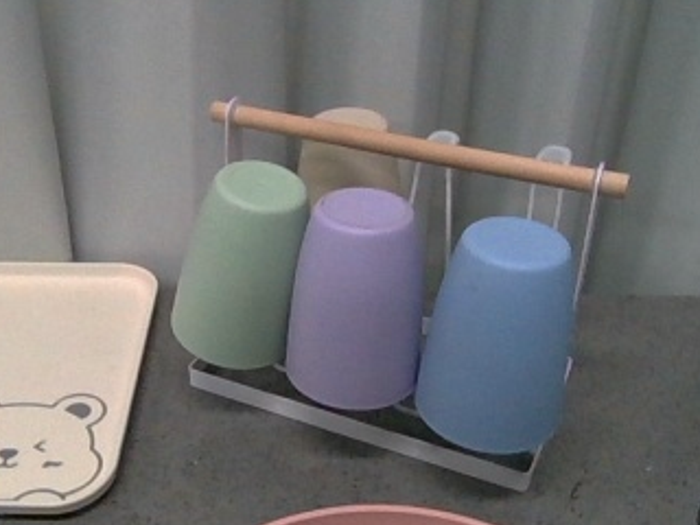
The camera's distance to the spot at pixel (9, 208) comes out to 25.9 in.
Measured in 3D, the distance from the spot at pixel (526, 241) to the spot at pixel (615, 285) is 14.3 in.
Along the camera's viewing axis, the spot at pixel (407, 103) is 25.2 in out.
The 3D distance between the spot at pixel (9, 208) and the spot at pixel (33, 357) comes to 5.2 in.
Looking at the spot at pixel (615, 285) and the spot at pixel (526, 241), the one further back is the spot at pixel (615, 285).
From the lens, the spot at pixel (33, 357) is about 23.5 in away.
The distance from the spot at pixel (3, 285) to the spot at pixel (429, 127) is 14.1 in.
